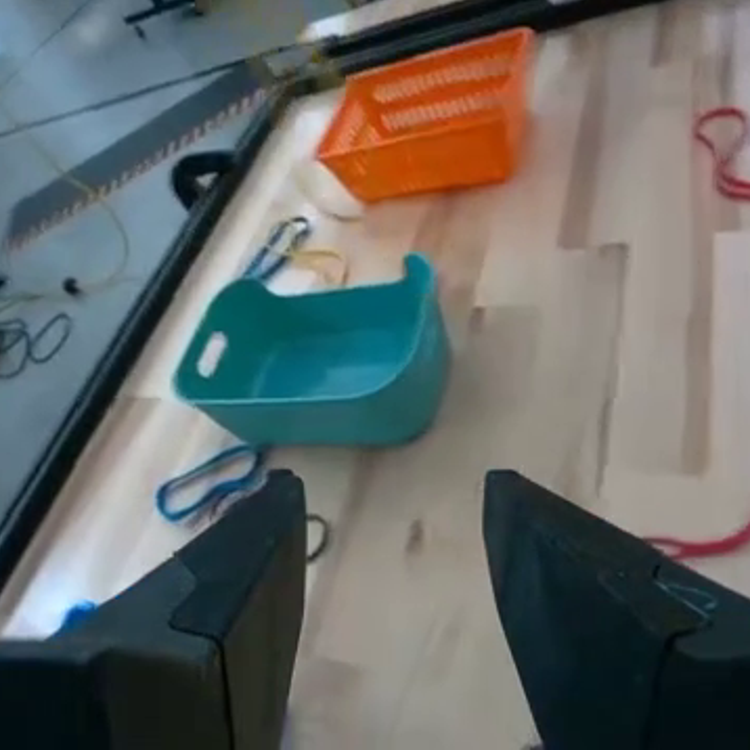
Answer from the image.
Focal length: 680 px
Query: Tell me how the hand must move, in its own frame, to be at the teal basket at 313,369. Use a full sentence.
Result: The TCP reaches the teal basket at 313,369 after a tool-frame translation of 2.5 centimeters to the left, 8.9 centimeters down and 31.8 centimeters forward.
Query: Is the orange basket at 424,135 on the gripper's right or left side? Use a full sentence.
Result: Measured against the claw, the orange basket at 424,135 lies right.
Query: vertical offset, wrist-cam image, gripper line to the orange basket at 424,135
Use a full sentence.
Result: In the end effector frame, the vertical misalignment between the approach axis and the orange basket at 424,135 is 5.4 centimeters up.
